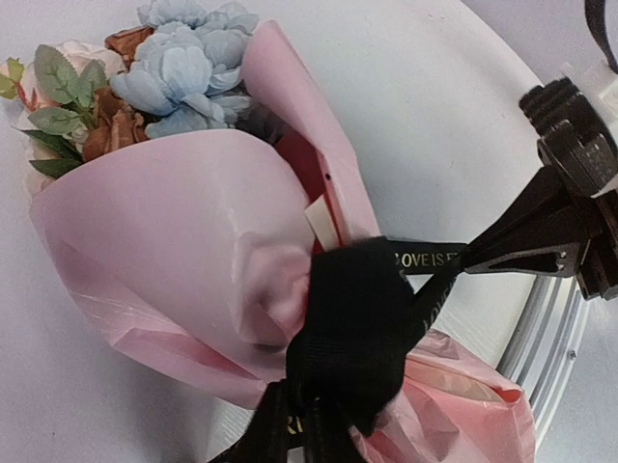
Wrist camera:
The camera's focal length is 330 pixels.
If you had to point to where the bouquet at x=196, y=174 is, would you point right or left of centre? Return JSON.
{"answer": "left"}
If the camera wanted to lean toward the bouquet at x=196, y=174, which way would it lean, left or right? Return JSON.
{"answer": "left"}
